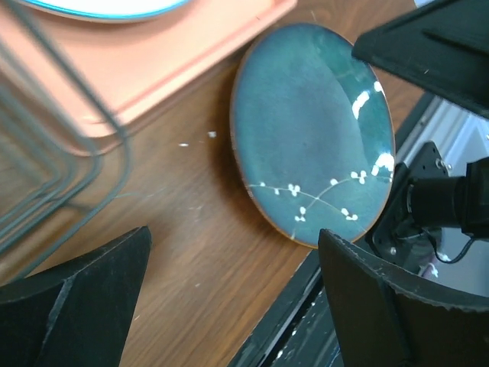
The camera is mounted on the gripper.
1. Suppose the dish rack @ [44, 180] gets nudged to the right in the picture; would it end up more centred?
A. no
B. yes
B
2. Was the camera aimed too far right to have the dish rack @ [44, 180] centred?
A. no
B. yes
B
